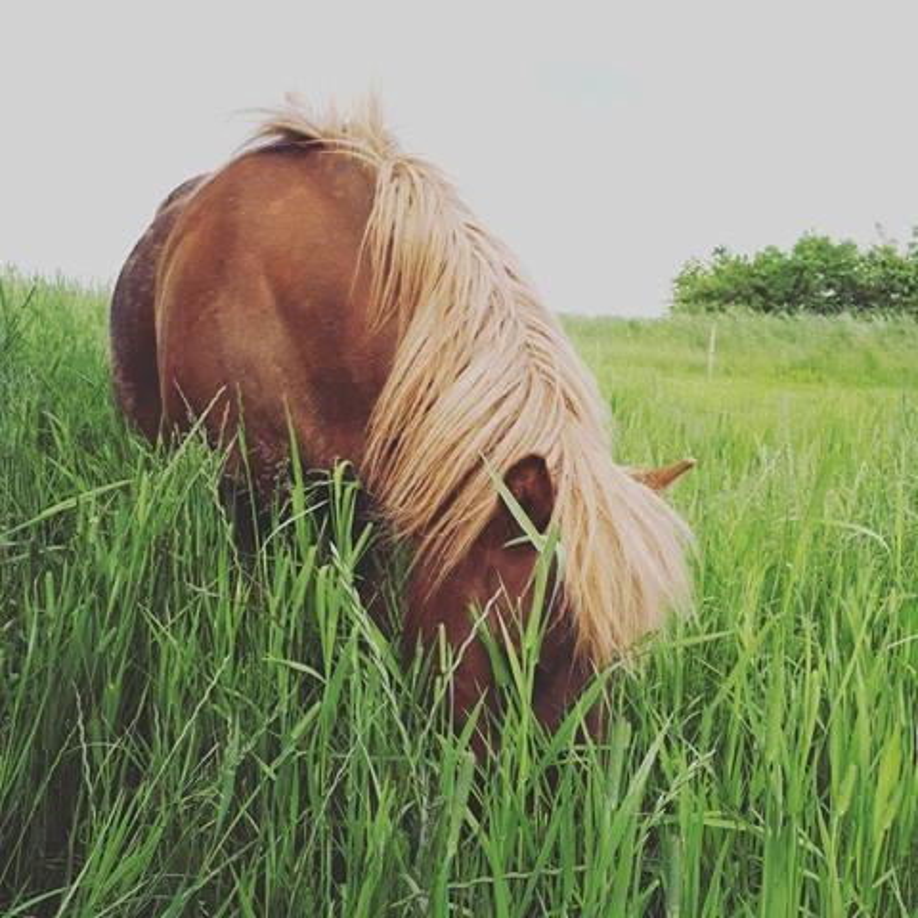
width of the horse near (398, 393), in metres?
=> roughly 0.633 m
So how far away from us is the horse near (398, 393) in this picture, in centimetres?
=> roughly 299.4 cm
